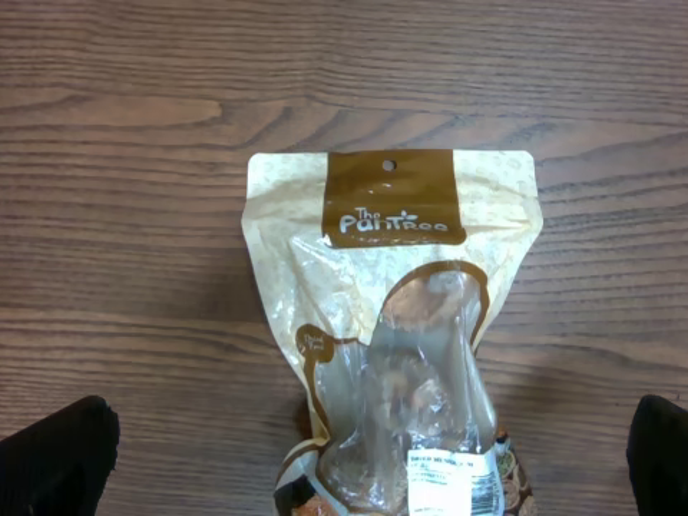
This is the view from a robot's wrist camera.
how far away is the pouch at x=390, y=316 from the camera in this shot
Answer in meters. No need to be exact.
approximately 0.23 meters

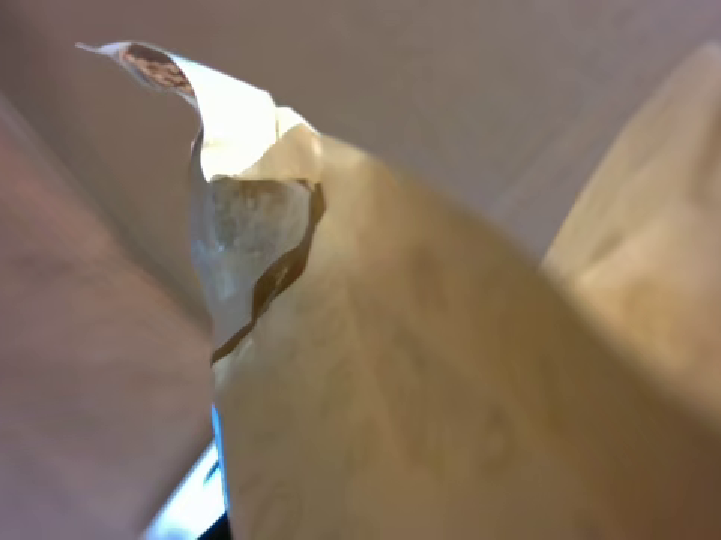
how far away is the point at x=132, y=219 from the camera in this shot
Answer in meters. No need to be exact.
approximately 0.48 meters

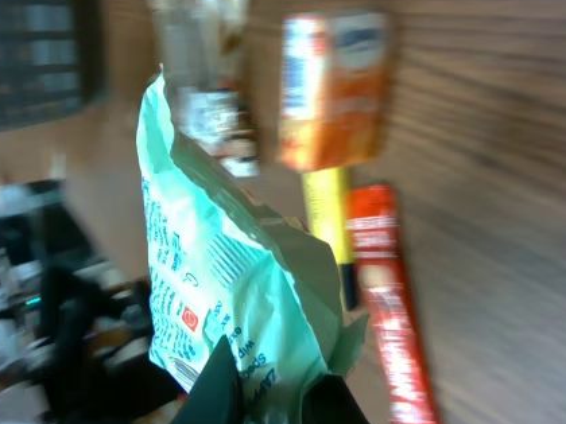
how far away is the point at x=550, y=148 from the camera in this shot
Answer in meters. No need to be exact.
approximately 0.18 meters

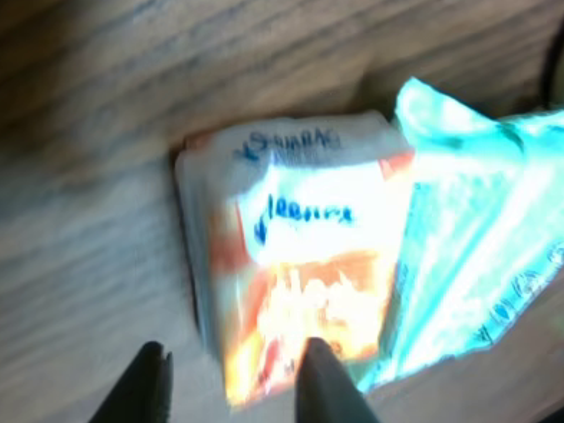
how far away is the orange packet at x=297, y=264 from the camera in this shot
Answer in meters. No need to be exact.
approximately 0.11 meters

